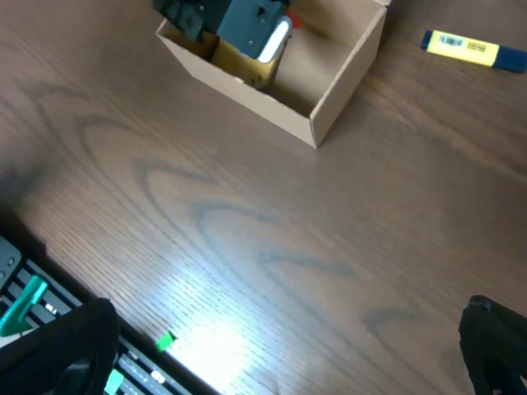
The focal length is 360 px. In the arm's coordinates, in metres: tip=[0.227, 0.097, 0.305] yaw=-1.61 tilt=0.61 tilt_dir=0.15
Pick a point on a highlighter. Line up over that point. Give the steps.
Highlighter: at (499, 56)
Spot straight below the gripper: (321, 274)
Gap right in the picture ~ 0.204 m
Gap up in the picture ~ 0.245 m
Picture right, in the arm's axes = (cos(yaw), sin(yaw)) = (cos(-1.61), sin(-1.61)) = (-0.039, -0.999)
Picture up, in the arm's axes = (-sin(yaw), cos(yaw)) = (0.999, -0.039)
Move = gap right * picture right + gap up * picture up = 0.204 * (-0.039, -0.999) + 0.245 * (0.999, -0.039) = (0.237, -0.213) m
Target = tip + move = (0.227, 0.097) + (0.237, -0.213) = (0.464, -0.116) m
Length of the move = sqrt(0.237**2 + (-0.213)**2) = 0.319 m
Lined up already (within 0.02 m)? 0.319 >= 0.02, so no
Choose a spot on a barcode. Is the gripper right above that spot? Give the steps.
Barcode: at (455, 42)
Spot straight below the gripper: (321, 274)
Gap right in the picture ~ 0.158 m
Gap up in the picture ~ 0.266 m
Picture right, in the arm's axes = (cos(yaw), sin(yaw)) = (cos(-1.61), sin(-1.61)) = (-0.039, -0.999)
Picture up, in the arm's axes = (-sin(yaw), cos(yaw)) = (0.999, -0.039)
Move = gap right * picture right + gap up * picture up = 0.158 * (-0.039, -0.999) + 0.266 * (0.999, -0.039) = (0.260, -0.168) m
Target = tip + move = (0.227, 0.097) + (0.260, -0.168) = (0.487, -0.071) m
Length of the move = sqrt(0.260**2 + (-0.168)**2) = 0.310 m
Lined up (within 0.02 m)? 0.310 >= 0.02, so no
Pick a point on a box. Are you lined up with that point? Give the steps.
Box: at (327, 59)
Spot straight below the gripper: (321, 274)
Gap right in the picture ~ 0.011 m
Gap up in the picture ~ 0.261 m
Picture right, in the arm's axes = (cos(yaw), sin(yaw)) = (cos(-1.61), sin(-1.61)) = (-0.039, -0.999)
Picture up, in the arm's axes = (-sin(yaw), cos(yaw)) = (0.999, -0.039)
Move = gap right * picture right + gap up * picture up = 0.011 * (-0.039, -0.999) + 0.261 * (0.999, -0.039) = (0.260, -0.021) m
Target = tip + move = (0.227, 0.097) + (0.260, -0.021) = (0.487, 0.076) m
Length of the move = sqrt(0.260**2 + (-0.021)**2) = 0.261 m
Lined up (within 0.02 m)? 0.261 >= 0.02, so no
